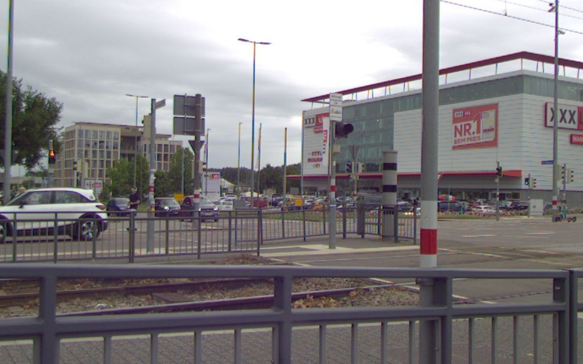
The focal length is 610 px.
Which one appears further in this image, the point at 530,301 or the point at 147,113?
the point at 147,113

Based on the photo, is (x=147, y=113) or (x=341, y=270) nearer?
(x=341, y=270)

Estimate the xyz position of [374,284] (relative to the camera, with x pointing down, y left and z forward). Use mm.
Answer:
(1476, -1222, 9284)

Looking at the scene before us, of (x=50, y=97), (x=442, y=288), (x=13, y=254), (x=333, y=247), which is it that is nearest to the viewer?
(x=442, y=288)

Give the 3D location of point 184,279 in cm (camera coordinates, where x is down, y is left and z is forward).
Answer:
(145, 167, 935)

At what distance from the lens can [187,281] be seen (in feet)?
30.8

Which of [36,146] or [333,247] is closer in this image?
[333,247]

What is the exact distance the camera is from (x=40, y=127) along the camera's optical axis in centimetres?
4528

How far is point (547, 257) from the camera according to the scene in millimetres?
13048

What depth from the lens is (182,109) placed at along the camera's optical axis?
2949 centimetres

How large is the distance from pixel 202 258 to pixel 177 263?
1344 millimetres

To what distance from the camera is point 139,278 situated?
401 inches

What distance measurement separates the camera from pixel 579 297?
27.1 ft

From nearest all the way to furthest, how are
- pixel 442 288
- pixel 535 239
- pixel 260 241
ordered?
pixel 442 288 < pixel 260 241 < pixel 535 239

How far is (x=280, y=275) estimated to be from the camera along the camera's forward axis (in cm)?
1001

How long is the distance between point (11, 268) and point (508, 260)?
30.0 ft

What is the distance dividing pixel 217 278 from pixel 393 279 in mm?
2717

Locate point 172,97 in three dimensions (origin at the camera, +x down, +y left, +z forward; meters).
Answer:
(-3.97, 5.79, 29.24)

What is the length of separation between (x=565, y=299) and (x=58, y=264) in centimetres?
801

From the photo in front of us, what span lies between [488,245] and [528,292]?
6.78 metres

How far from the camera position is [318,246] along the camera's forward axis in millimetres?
14238

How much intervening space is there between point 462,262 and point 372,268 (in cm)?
223

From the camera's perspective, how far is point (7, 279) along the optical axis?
30.1ft
